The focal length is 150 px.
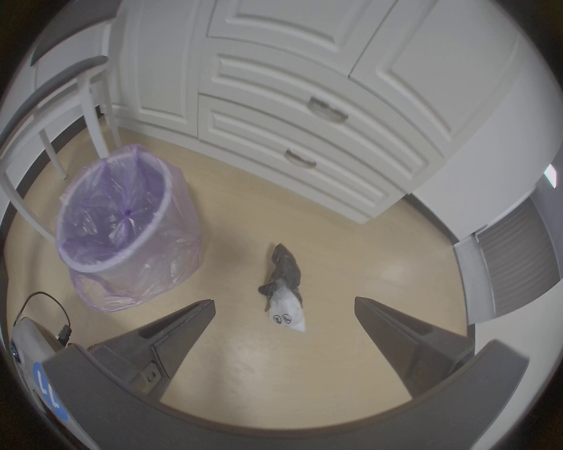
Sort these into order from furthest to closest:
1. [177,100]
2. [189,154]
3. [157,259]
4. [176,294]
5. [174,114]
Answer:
1. [189,154]
2. [174,114]
3. [177,100]
4. [176,294]
5. [157,259]

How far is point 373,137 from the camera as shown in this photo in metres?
0.352

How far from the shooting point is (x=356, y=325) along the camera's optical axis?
0.425 m

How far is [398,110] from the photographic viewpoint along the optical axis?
271 millimetres

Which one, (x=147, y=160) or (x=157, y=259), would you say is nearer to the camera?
(x=157, y=259)

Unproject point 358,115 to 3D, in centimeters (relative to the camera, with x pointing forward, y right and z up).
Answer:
(31.8, 20.2, 28.9)

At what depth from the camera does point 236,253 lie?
42.6cm

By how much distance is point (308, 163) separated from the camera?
0.488 meters

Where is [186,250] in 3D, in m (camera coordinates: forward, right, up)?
(0.237, -0.167, -0.044)

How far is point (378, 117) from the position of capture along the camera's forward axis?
30.4 centimetres

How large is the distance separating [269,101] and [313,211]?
0.422 metres

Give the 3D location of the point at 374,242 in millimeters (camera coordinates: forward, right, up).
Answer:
(654, 442, -81)

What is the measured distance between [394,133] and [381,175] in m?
0.148

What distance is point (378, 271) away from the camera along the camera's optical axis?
57.5 cm

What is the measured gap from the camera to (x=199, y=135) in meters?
0.486

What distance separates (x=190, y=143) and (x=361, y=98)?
63.4 cm

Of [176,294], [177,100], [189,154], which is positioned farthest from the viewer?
[189,154]

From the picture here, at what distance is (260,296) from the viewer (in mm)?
389

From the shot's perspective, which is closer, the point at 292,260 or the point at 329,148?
the point at 292,260

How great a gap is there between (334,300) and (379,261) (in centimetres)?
32.2

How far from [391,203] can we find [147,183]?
29.43 inches

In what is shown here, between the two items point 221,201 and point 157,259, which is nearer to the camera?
point 157,259

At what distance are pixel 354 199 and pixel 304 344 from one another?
52.3 cm
